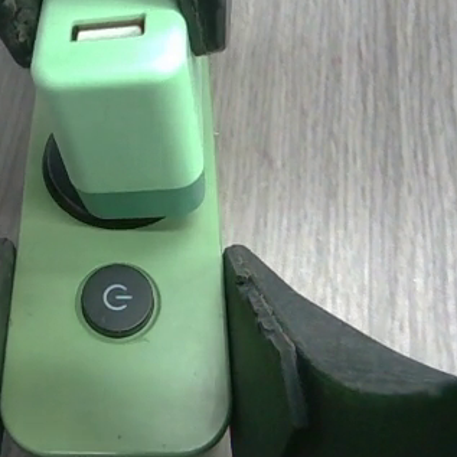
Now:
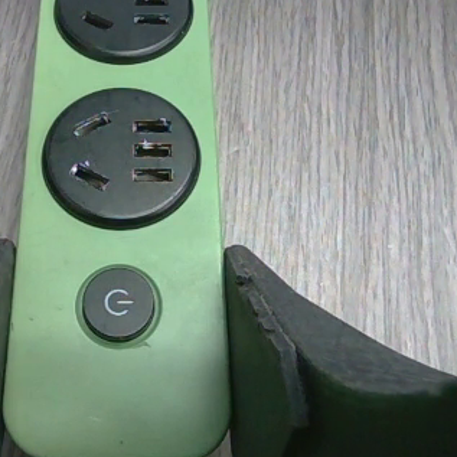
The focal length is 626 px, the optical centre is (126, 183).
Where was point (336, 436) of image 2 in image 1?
on the gripper
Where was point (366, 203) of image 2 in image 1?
[392, 238]
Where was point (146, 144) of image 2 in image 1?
moved
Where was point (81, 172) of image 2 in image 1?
moved
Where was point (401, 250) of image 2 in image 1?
[427, 284]
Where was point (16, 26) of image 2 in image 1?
hidden
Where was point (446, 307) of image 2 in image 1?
out of view
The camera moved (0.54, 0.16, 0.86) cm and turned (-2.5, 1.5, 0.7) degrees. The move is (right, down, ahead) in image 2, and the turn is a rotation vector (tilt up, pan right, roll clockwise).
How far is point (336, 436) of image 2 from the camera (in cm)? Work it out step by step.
Same point in image 1: it moves with the camera, so can't triangulate
Estimated depth ≈ 6.7 cm
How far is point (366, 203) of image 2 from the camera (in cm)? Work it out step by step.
Same point in image 1: (392, 238)
Lens distortion: small
Corrected for the turn = (392, 238) rotated by (2.5, -1.5, -0.7) degrees = (373, 207)
Shift in x = 373 − 366 = 7 px, too small to triangulate
Estimated depth ≈ 17.2 cm
